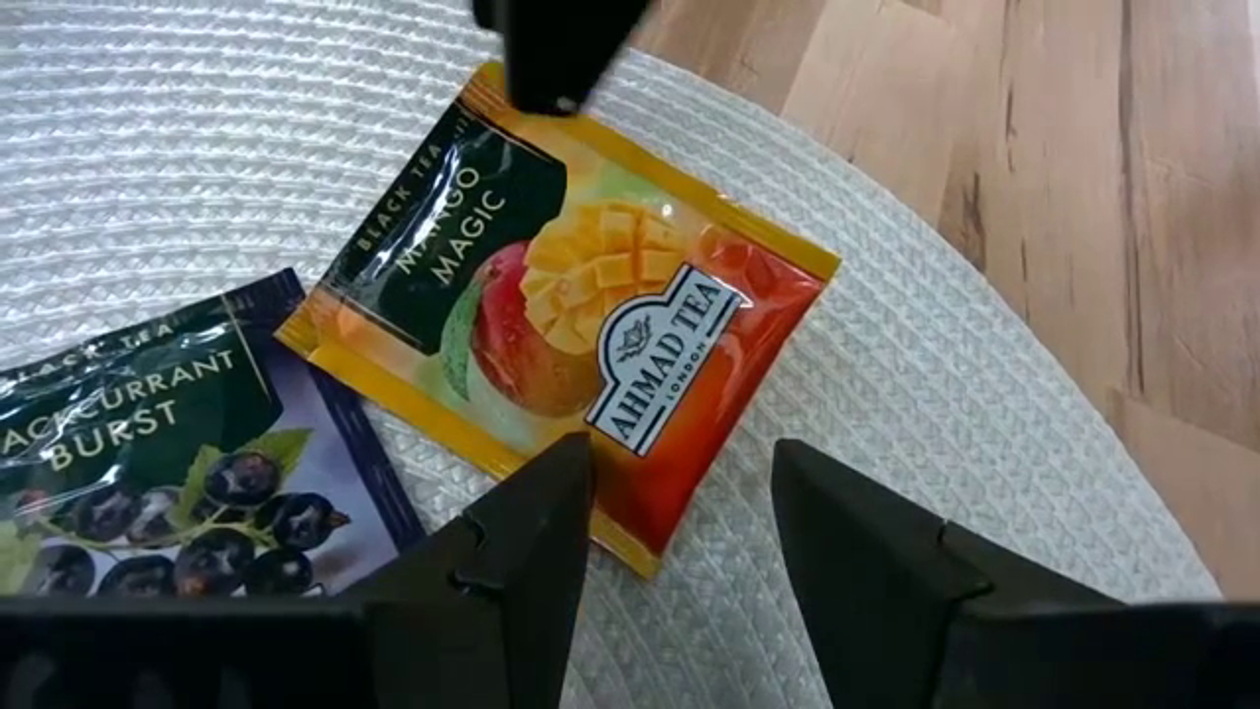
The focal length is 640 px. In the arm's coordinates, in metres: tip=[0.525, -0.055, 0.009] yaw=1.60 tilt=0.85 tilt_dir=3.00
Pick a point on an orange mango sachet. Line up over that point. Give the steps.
Orange mango sachet: at (593, 335)
Going straight down, the gripper lands at: (694, 471)
Error right in the image ≈ -0.019 m
Error up in the image ≈ 0.018 m
Image right, in the arm's axes = (cos(yaw), sin(yaw)) = (cos(1.60), sin(1.60)) = (-0.029, 1.000)
Image up, in the arm's axes = (-sin(yaw), cos(yaw)) = (-1.000, -0.029)
Move = error right × image right + error up × image up = -0.019 × (-0.029, 1.000) + 0.018 × (-1.000, -0.029) = (-0.017, -0.020) m
Target = tip + move = (0.525, -0.055) + (-0.017, -0.020) = (0.508, -0.075) m
Length of the move = √((-0.017)² + (-0.020)²) = 0.026 m
Lined up already (within 0.02 m)? 0.026 ≥ 0.02, so no
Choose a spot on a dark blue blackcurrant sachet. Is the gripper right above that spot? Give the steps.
Dark blue blackcurrant sachet: at (138, 473)
Going straight down, the gripper lands at: (694, 471)
Error right in the image ≈ -0.082 m
Error up in the image ≈ -0.007 m
Image right, in the arm's axes = (cos(yaw), sin(yaw)) = (cos(1.60), sin(1.60)) = (-0.029, 1.000)
Image up, in the arm's axes = (-sin(yaw), cos(yaw)) = (-1.000, -0.029)
Move = error right × image right + error up × image up = -0.082 × (-0.029, 1.000) + (-0.007) × (-1.000, -0.029) = (0.009, -0.082) m
Target = tip + move = (0.525, -0.055) + (0.009, -0.082) = (0.534, -0.137) m
Length of the move = √(0.009² + (-0.082)²) = 0.082 m
Lined up (within 0.02 m)? 0.082 ≥ 0.02, so no
